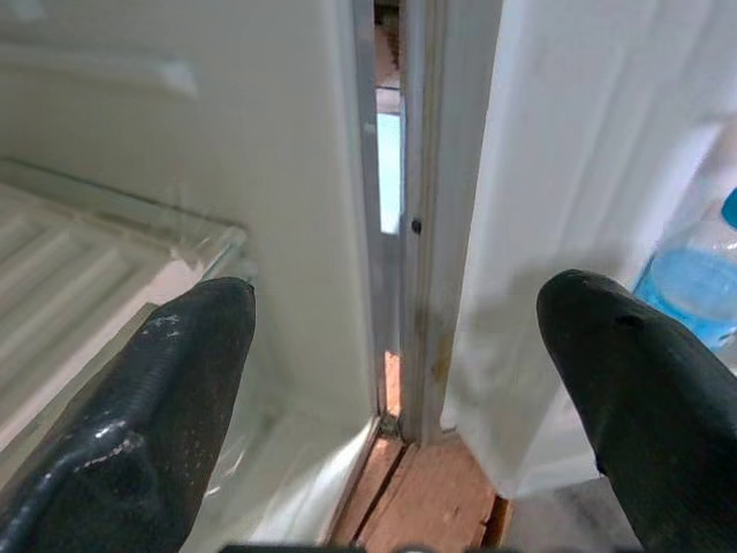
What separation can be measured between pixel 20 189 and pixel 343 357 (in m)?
0.260

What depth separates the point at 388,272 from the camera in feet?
0.950

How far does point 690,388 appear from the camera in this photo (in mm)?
62

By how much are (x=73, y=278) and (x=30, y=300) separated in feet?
0.071

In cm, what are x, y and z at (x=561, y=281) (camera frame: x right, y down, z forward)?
(3.9, 0.1, 9.7)

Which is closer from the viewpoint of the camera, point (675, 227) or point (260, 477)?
point (675, 227)

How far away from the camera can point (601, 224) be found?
0.255m

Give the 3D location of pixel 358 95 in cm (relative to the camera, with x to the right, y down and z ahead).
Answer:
(-0.6, -8.2, 21.3)

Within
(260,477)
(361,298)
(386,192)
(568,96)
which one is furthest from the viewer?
(260,477)

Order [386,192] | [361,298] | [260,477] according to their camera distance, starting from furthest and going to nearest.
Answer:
1. [260,477]
2. [361,298]
3. [386,192]

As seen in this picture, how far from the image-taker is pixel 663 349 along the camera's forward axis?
0.067 meters

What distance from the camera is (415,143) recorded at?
0.718 ft

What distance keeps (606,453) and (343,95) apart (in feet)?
0.604

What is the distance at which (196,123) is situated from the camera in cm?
24.1

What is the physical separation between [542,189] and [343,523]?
362 mm

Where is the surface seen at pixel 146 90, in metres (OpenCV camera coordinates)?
(-0.113, -0.093, 0.235)

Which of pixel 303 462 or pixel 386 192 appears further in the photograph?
pixel 303 462

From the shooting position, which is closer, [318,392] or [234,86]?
[234,86]

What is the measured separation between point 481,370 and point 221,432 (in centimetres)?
28.5

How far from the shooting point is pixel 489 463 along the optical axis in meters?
0.356

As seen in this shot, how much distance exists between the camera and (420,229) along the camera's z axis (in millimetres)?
255

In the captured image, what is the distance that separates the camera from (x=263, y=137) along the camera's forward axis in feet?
0.771

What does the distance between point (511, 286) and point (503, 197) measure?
6.4 centimetres
